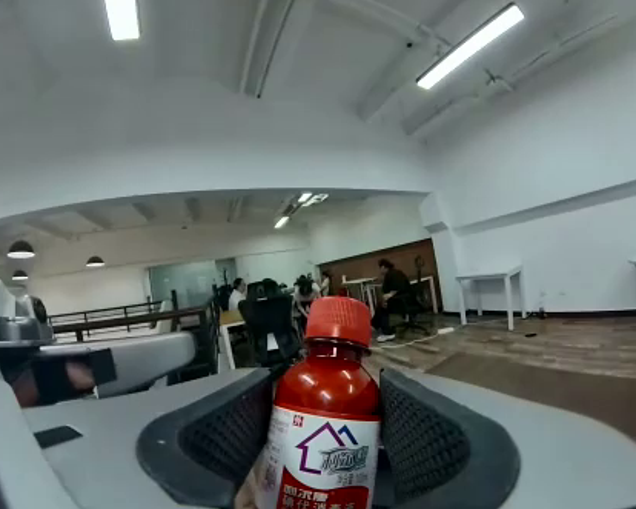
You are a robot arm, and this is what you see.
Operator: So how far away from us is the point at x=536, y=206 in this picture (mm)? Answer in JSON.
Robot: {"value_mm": 2303}
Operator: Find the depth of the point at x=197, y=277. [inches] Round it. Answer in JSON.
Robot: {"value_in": 261}
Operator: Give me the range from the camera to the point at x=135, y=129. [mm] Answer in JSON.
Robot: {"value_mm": 2061}
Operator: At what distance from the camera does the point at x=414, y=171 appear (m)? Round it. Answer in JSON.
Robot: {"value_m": 3.50}
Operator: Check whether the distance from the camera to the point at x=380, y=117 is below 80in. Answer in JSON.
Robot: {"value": false}
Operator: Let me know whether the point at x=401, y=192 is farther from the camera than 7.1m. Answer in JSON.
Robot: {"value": false}
